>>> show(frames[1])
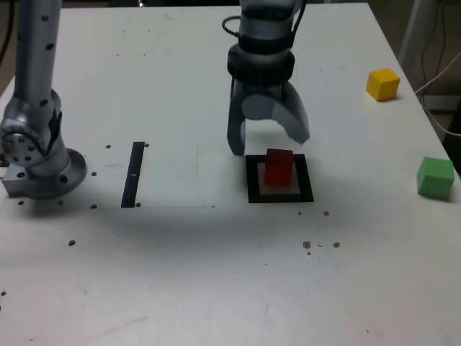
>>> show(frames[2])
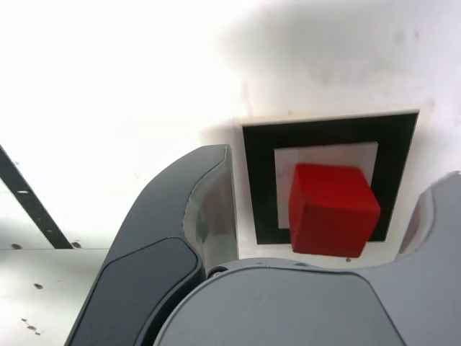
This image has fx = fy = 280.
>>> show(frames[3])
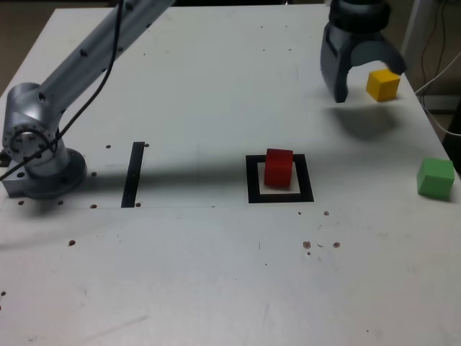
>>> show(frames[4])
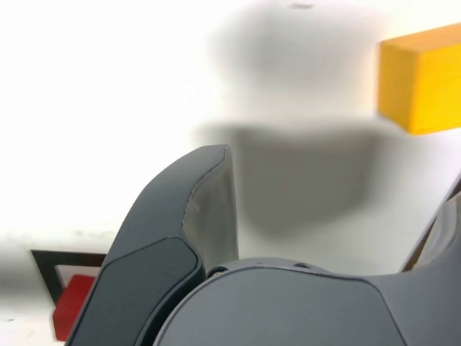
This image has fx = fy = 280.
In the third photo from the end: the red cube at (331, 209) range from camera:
15 cm
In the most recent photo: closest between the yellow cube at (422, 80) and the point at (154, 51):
the yellow cube at (422, 80)
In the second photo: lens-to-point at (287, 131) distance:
17 cm
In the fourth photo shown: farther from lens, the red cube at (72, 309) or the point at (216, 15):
the red cube at (72, 309)
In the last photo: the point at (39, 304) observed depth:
28 cm
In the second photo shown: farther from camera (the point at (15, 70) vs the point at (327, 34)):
the point at (15, 70)
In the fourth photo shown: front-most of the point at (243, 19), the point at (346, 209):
the point at (243, 19)
